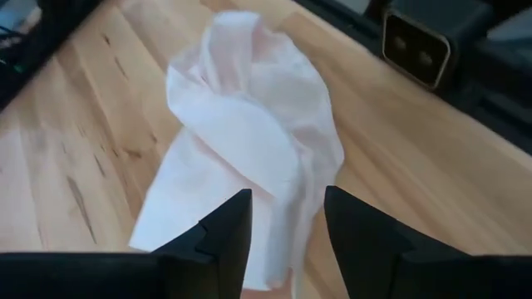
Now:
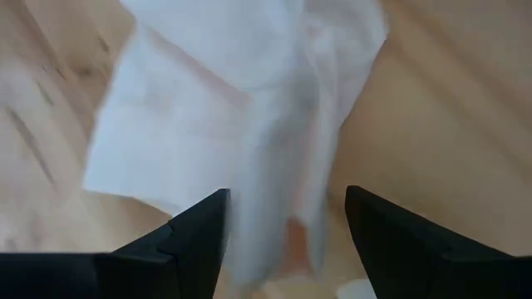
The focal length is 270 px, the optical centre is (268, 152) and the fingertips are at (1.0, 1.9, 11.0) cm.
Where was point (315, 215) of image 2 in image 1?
[298, 267]
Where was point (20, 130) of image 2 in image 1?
[76, 197]
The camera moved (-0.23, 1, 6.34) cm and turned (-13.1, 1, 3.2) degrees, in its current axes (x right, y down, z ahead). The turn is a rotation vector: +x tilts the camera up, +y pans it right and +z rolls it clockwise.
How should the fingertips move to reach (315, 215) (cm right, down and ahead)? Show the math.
In image 1: (298, 267)
Lens distortion: small
Corrected for the turn = (298, 267) rotated by (13.1, -1, -3.2) degrees = (296, 198)
Shift in x = 296 - 315 = -19 px
Pixels from centre = 296 - 268 = 28 px
Depth = (focal length * move right - pixels from centre * move ahead) / shift = (270 * (-0.23) - 28 * 6.34) / (-19) = (-62.1 - 177.52) / (-19) = -239.62 / (-19) = 12.6 cm
Right of the camera = (x - centre x) * depth / focal length = (315 - 268) * 12.6 / 270 = 2.2 cm
Down from the camera = (y - centre y) * depth / focal length = (215 - 152) * 12.6 / 270 = 2.9 cm
Offset = (right, down, depth) - fingertips = (2.2, 2.9, 12.6) - (1.0, 1.9, 11.0) = (1.2, 1.0, 1.6) cm
Between the fingers? maybe
